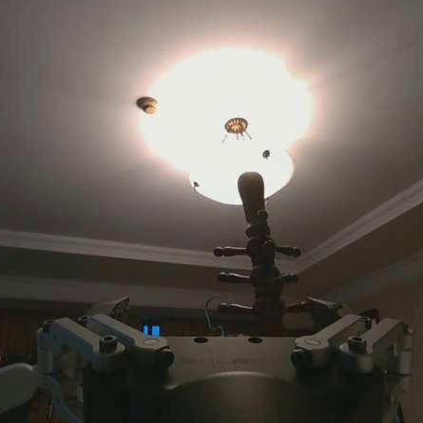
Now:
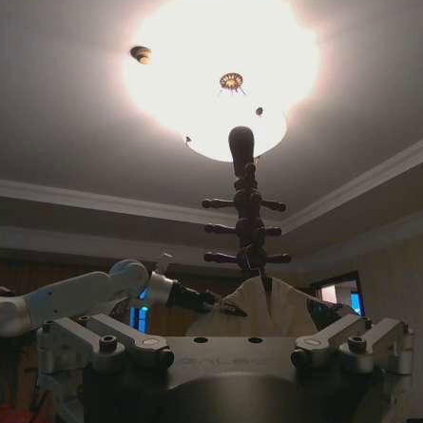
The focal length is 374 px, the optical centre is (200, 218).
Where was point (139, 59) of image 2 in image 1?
[145, 109]
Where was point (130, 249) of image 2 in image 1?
[141, 295]
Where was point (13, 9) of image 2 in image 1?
[24, 68]
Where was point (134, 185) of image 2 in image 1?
[143, 231]
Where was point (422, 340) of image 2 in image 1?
out of view
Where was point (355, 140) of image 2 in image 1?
[363, 177]
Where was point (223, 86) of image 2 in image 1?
[229, 130]
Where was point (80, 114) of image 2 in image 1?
[88, 164]
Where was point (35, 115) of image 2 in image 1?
[45, 166]
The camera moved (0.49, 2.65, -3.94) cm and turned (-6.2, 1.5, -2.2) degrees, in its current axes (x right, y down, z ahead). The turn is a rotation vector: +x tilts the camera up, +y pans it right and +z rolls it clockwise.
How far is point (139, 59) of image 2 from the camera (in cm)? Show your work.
Match in image 1: (145, 109)
Lens distortion: small
Corrected for the turn = (145, 109) rotated by (6.2, -1.5, 2.2) degrees = (138, 61)
Parallax in y = 61 - 59 = 2 px, too small to triangulate
Depth ≈ 201.7 cm
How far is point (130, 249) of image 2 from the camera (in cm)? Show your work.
Match in image 1: (141, 295)
Lens distortion: small
Corrected for the turn = (141, 295) rotated by (6.2, -1.5, 2.2) degrees = (130, 251)
Parallax in y = 251 - 249 = 2 px, too small to triangulate
Depth ≈ 463.5 cm
